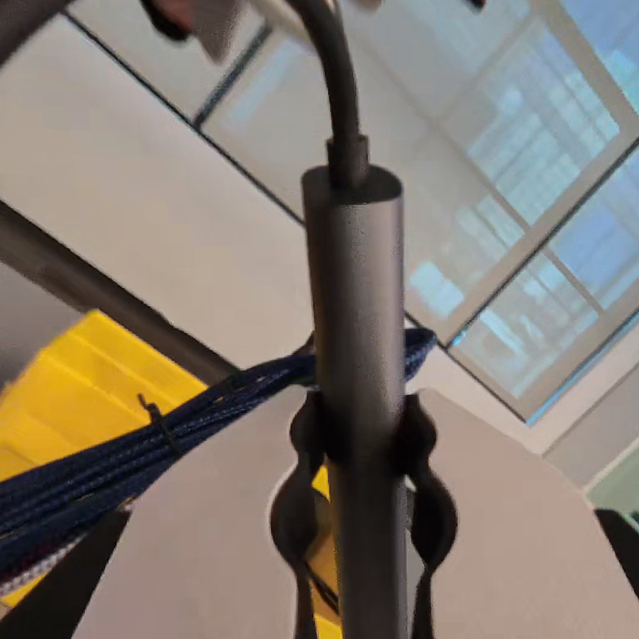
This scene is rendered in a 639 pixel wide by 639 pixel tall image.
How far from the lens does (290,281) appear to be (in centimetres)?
308.5

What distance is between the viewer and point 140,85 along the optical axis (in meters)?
2.767

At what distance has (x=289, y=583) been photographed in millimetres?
78

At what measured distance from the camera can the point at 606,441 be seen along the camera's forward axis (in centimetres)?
332.4

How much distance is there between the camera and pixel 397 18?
114.18 inches

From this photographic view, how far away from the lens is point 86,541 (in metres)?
0.088

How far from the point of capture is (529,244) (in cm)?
328.1

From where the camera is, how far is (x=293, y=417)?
115 mm
